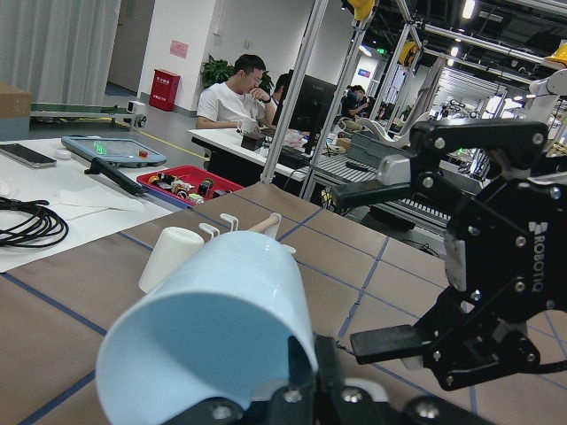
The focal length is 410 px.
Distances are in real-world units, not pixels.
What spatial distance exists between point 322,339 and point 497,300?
0.108m

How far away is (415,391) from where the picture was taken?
657 millimetres

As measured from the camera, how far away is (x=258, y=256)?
0.161m

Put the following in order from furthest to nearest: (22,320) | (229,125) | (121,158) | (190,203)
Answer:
(229,125), (121,158), (190,203), (22,320)

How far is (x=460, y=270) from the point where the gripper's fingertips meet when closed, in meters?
0.094

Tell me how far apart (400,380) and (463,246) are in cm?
54.4

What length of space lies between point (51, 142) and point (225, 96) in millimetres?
1583

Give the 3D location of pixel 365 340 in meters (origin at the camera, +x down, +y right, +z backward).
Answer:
(0.074, 0.047, -0.241)

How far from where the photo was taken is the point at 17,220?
87.6 centimetres

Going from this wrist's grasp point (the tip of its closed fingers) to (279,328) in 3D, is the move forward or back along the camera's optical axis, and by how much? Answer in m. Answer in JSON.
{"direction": "forward", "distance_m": 0.030}

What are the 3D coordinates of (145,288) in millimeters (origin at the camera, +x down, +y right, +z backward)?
(96, -181, -533)

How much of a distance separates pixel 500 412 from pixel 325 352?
69.2 centimetres

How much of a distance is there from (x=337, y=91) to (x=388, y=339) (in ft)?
5.773

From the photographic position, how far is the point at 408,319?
0.870m

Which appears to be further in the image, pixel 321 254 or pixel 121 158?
pixel 121 158

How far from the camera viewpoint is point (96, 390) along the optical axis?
472 millimetres

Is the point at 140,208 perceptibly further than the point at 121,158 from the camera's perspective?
No

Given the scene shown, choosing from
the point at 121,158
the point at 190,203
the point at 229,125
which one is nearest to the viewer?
the point at 190,203

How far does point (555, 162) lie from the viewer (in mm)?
235

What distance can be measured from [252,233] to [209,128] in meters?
2.550

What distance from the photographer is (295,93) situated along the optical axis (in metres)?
1.324

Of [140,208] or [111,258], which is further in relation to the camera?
[140,208]

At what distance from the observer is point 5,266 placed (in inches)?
29.04

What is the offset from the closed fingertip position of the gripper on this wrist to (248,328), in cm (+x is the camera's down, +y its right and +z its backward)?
(-0.5, -2.9, -2.8)

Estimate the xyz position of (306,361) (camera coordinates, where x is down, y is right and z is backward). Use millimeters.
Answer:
(49, 7, -136)

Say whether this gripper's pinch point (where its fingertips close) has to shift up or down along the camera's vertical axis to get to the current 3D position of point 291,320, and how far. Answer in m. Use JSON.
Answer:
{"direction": "up", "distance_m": 0.024}

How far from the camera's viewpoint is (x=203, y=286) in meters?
0.126
